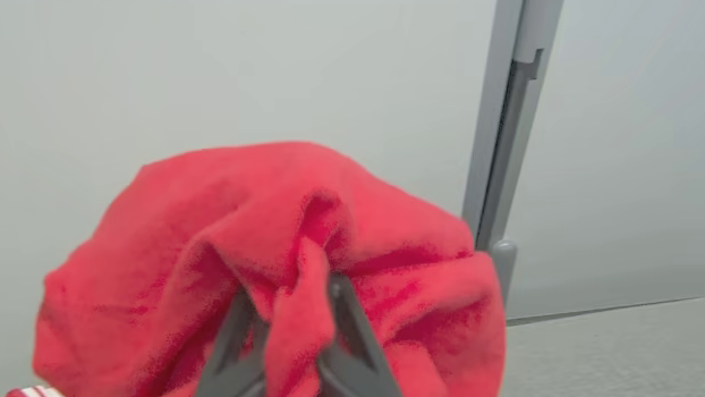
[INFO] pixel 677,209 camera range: 75.9 cm.
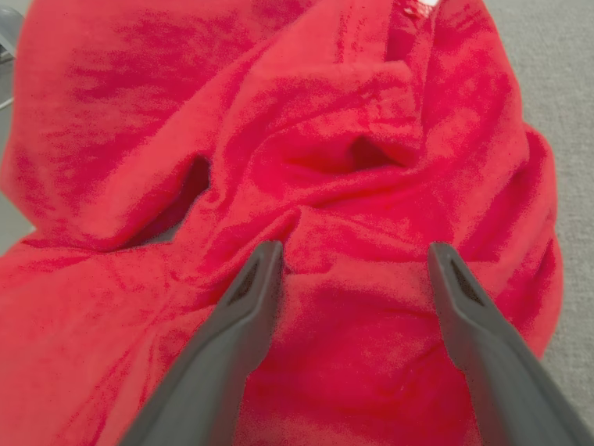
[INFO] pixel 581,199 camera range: 13.3 cm.
